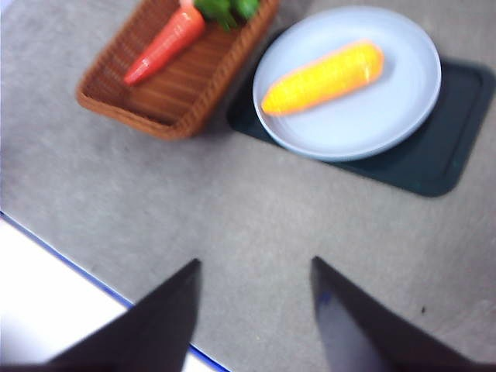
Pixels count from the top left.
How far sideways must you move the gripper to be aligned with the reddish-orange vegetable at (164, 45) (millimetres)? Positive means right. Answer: -118
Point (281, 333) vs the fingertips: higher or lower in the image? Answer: lower
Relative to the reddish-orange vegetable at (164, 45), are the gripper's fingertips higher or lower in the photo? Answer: lower
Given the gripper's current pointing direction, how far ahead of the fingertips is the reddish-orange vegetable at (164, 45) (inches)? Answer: 15.4
